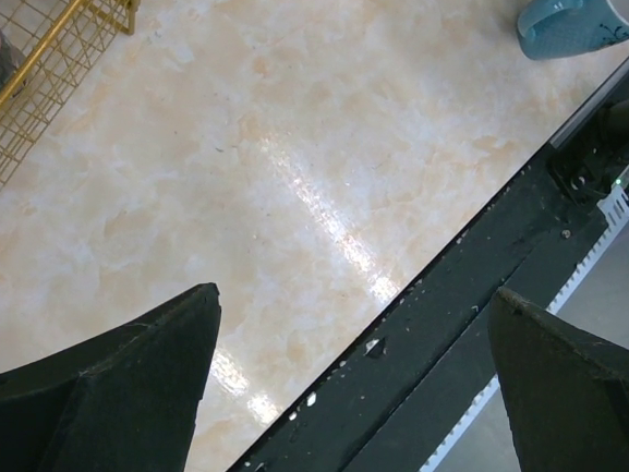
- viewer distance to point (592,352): 8.7cm.
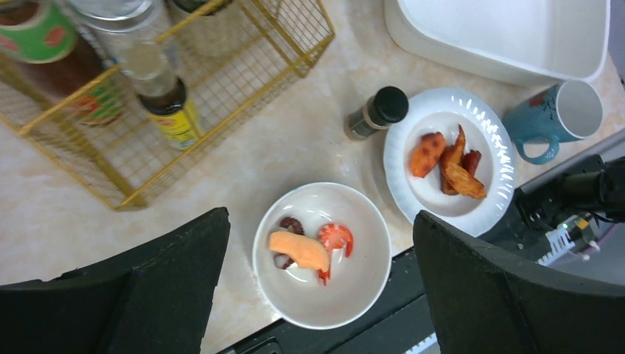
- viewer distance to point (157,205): 36.6cm.
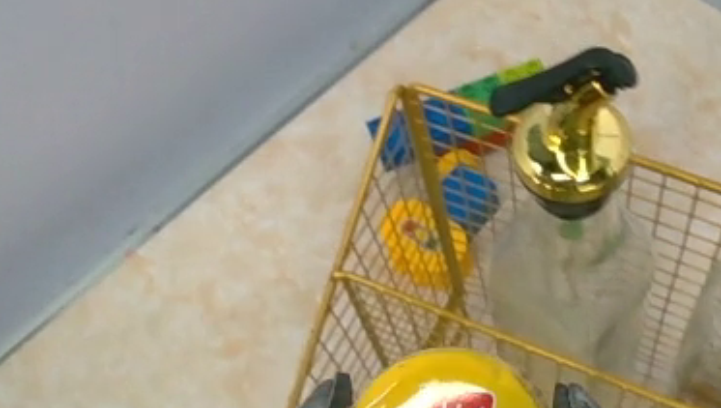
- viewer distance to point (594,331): 29.8cm.
